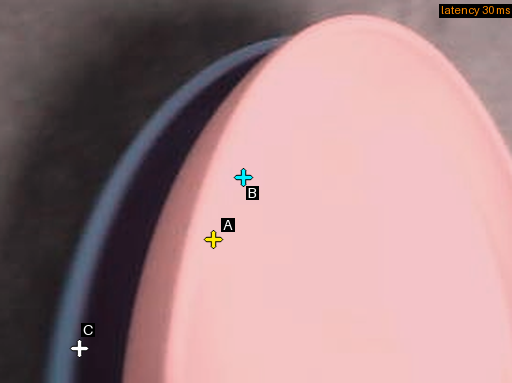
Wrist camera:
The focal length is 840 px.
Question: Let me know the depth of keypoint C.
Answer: Roughly 0.163 metres.

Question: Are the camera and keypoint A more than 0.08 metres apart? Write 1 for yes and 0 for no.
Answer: 1

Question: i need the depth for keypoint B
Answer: Roughly 0.190 metres.

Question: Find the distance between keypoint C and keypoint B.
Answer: Roughly 0.054 metres.

